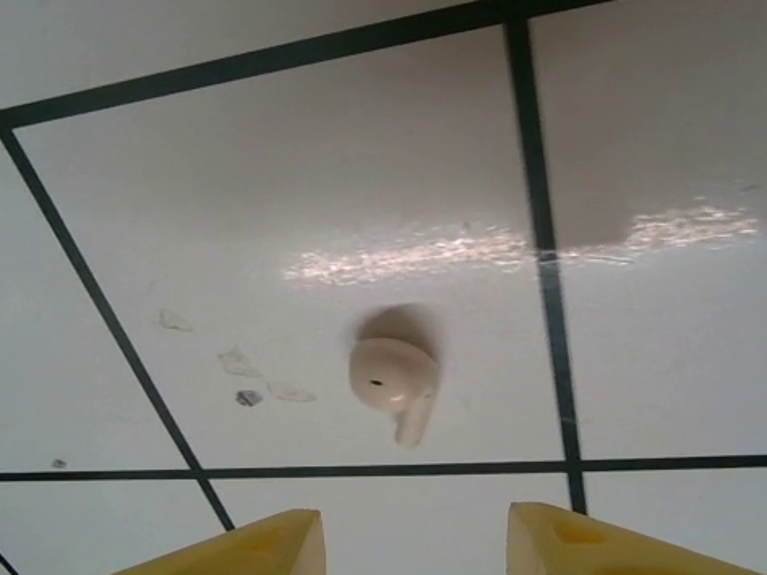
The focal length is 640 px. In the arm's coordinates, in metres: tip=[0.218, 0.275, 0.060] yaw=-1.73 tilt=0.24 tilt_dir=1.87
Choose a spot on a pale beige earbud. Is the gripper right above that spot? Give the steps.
Pale beige earbud: pixel (396, 376)
Going straight down, the gripper lands at: (460, 343)
Offset right in the picture ≈ -0.012 m
Offset up in the picture ≈ -0.004 m
Picture right, in the arm's axes = (cos(yaw), sin(yaw)) = (cos(-1.73), sin(-1.73)) = (-0.159, -0.987)
Picture up, in the arm's axes = (-sin(yaw), cos(yaw)) = (0.987, -0.159)
Move = offset right × picture right + offset up × picture up = -0.012 × (-0.159, -0.987) + (-0.004) × (0.987, -0.159) = (-0.002, 0.012) m
Target = tip + move = (0.218, 0.275) + (-0.002, 0.012) = (0.216, 0.287) m
Length of the move = √((-0.002)² + 0.012²) = 0.012 m
Lined up (within 0.02 m)? 0.012 < 0.02, so yes
